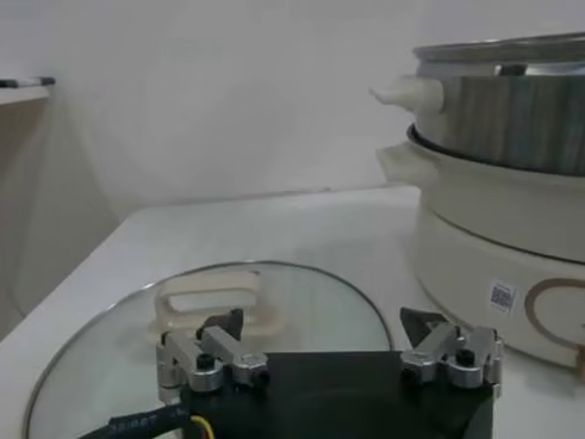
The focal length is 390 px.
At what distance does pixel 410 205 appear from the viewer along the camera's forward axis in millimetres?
578

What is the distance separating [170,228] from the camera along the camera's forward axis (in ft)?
1.919

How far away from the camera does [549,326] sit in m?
0.258

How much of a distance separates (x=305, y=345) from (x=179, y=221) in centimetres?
35.1

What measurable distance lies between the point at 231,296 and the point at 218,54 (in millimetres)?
406

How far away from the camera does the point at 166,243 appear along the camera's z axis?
53.8 centimetres

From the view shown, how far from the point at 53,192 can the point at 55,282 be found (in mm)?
182

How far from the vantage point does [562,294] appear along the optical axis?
0.247m

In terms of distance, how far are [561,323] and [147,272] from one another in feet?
1.356

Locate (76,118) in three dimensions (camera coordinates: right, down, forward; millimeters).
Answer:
(-343, -160, 630)

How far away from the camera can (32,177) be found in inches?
26.27

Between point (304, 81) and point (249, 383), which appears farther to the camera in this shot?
point (304, 81)

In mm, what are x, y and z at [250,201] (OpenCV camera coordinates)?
(-69, -31, 656)

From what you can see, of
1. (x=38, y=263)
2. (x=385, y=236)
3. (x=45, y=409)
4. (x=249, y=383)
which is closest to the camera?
(x=249, y=383)

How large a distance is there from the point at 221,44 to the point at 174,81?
0.300ft

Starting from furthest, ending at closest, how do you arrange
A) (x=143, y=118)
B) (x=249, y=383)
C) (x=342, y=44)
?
(x=143, y=118) > (x=342, y=44) > (x=249, y=383)

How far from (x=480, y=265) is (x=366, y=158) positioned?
38.5 centimetres

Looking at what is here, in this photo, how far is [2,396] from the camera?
308 millimetres

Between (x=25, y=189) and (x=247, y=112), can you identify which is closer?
(x=247, y=112)

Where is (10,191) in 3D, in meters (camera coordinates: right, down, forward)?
(-0.483, -0.048, 0.677)

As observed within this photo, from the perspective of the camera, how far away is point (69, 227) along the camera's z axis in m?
0.702

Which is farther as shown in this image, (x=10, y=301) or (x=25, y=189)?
(x=10, y=301)

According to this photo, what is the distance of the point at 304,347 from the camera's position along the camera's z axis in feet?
1.061
